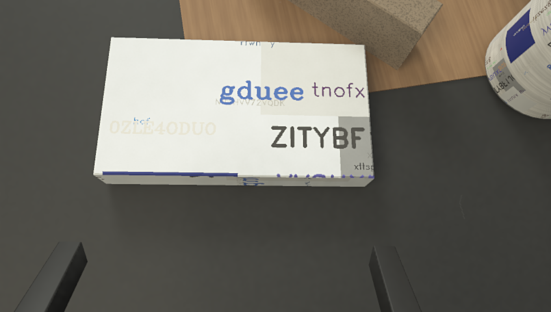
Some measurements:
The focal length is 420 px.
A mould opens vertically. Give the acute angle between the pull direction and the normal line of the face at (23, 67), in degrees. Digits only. 0
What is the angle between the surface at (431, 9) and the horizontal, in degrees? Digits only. 0
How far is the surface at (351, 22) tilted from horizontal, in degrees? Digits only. 90
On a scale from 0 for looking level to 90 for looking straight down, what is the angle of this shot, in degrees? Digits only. 73
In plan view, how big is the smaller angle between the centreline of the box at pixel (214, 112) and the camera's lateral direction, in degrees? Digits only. 0
